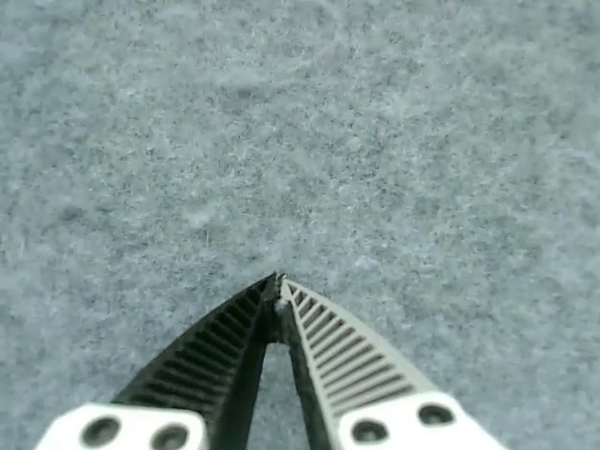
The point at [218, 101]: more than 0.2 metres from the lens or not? nope
